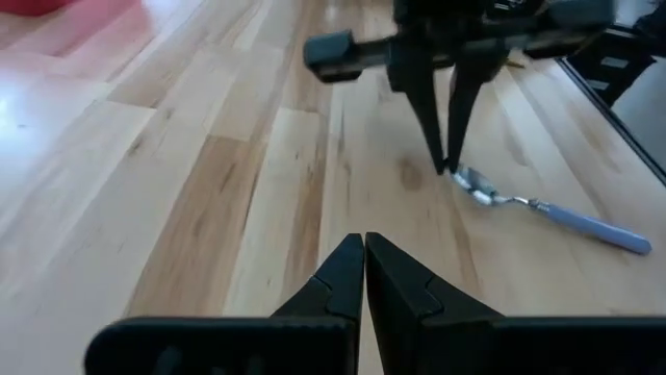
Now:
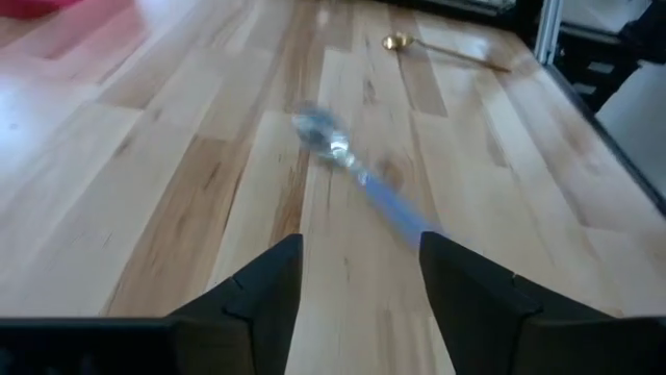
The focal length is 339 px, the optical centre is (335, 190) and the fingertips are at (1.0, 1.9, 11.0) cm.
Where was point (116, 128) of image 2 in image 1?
[127, 127]
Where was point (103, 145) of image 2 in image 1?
[115, 145]
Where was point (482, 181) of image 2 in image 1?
[503, 180]
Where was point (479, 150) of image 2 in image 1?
[497, 148]
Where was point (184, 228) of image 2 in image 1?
[202, 231]
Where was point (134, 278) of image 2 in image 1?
[152, 284]
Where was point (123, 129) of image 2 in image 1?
[135, 129]
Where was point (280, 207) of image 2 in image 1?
[299, 209]
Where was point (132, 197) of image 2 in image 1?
[147, 199]
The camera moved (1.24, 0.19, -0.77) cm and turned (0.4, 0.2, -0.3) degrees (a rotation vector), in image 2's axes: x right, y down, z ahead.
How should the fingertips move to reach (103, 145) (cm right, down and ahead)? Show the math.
Match in image 1: (115, 145)
Lens distortion: small
With the camera's turn undone = (115, 145) rotated by (-0.4, -0.2, 0.3) degrees = (114, 146)
Shift in x = 114 - 103 = 11 px
Pixels from centre = 114 - 335 = -221 px
Depth = (focal length * move right - pixels from centre * move ahead) / shift = (339 * 1.24 - (-221) * (-0.77)) / 11 = (420.36 - 170.17) / 11 = 250.19 / 11 = 22.7 cm
Right of the camera ~ -15.7 cm
Down from the camera ~ -3.1 cm
Offset = (right, down, depth) - fingertips = (-15.7, -3.1, 22.7) - (1.0, 1.9, 11.0) = (-16.7, -5.0, 11.7) cm
Between the fingers? no
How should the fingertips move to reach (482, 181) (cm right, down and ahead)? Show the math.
Match in image 1: (503, 180)
Lens distortion: small
With the camera's turn undone = (503, 180) rotated by (-0.4, -0.2, 0.3) degrees = (502, 183)
Shift in x = 502 - 482 = 20 px
Pixels from centre = 502 - 335 = 167 px
Depth = (focal length * move right - pixels from centre * move ahead) / shift = (339 * 1.24 - 167 * (-0.77)) / 20 = (420.36 - (-128.59)) / 20 = 548.95 / 20 = 27.4 cm
Right of the camera = (x - centre x) * depth / focal length = (482 - 335) * 27.4 / 339 = 11.9 cm
Down from the camera = (y - centre y) * depth / focal length = (181 - 190) * 27.4 / 339 = -0.7 cm
Offset = (right, down, depth) - fingertips = (11.9, -0.7, 27.4) - (1.0, 1.9, 11.0) = (10.9, -2.6, 16.4) cm
Between the fingers? no
